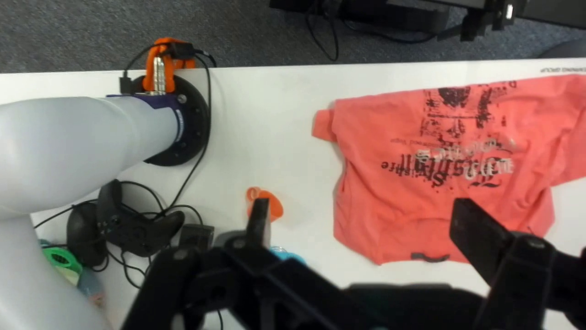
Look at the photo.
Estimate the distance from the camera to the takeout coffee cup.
no takeout coffee cup in this image
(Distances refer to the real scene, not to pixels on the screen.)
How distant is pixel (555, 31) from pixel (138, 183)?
149.7 centimeters
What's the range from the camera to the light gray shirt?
can't see any light gray shirt
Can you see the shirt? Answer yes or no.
yes
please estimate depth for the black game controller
56.0 centimeters
